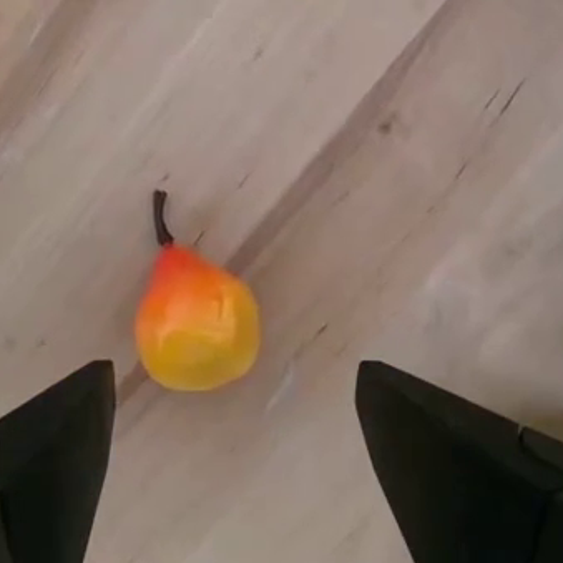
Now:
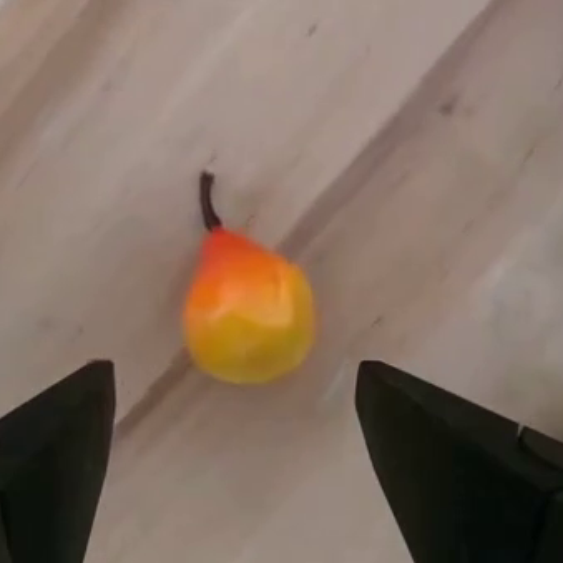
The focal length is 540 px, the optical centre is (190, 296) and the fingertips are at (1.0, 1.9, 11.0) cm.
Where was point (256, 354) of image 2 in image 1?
[204, 365]
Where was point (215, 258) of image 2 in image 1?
[166, 274]
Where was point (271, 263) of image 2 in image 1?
[218, 278]
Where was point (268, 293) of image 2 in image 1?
[215, 307]
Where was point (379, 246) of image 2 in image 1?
[322, 259]
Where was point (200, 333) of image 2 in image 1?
[152, 346]
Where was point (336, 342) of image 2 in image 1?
[281, 352]
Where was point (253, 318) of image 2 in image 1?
[201, 331]
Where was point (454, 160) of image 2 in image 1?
[392, 176]
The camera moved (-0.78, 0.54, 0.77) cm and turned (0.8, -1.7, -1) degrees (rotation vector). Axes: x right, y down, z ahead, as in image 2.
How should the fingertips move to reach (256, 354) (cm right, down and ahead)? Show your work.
In image 1: (204, 365)
Lens distortion: small
Corrected for the turn = (204, 365) rotated by (-0.8, 1.7, 1) degrees = (219, 373)
Shift in x = 219 − 256 = -37 px
Pixels from centre = 219 − 190 = 29 px
Depth = (focal length × move right − pixels from centre × move ahead) / shift = (540 × (-0.78) − 29 × 0.77) / (-37) = (-421.2 − 22.33) / (-37) = -443.53 / (-37) = 12.0 cm
Right of the camera = (x − centre x) × depth / focal length = (256 − 190) × 12.0 / 540 = 1.5 cm
Down from the camera = (y − centre y) × depth / focal length = (354 − 296) × 12.0 / 540 = 1.3 cm
From the fingertips = (right, down, depth) − fingertips = (1.5, 1.3, 12.0) − (1.0, 1.9, 11.0) = (0.5, -0.6, 1.0) cm
Between the fingers? maybe
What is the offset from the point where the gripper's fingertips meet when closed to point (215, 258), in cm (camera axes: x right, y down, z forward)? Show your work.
In image 1: (166, 274)
Lens distortion: small
Corrected for the turn = (166, 274) rotated by (-0.8, 1.7, 1) degrees = (182, 281)
Shift in x = 182 − 215 = -33 px
Pixels from centre = 182 − 190 = -8 px
Depth = (focal length × move right − pixels from centre × move ahead) / shift = (540 × (-0.78) − (-8) × 0.77) / (-33) = (-421.2 − (-6.16)) / (-33) = -415.04 / (-33) = 12.6 cm
Right of the camera = (x − centre x) × depth / focal length = (215 − 190) × 12.6 / 540 = 0.6 cm
Down from the camera = (y − centre y) × depth / focal length = (258 − 296) × 12.6 / 540 = -0.9 cm
From the fingertips = (right, down, depth) − fingertips = (0.6, -0.9, 12.6) − (1.0, 1.9, 11.0) = (-0.4, -2.8, 1.6) cm
Between the fingers? no
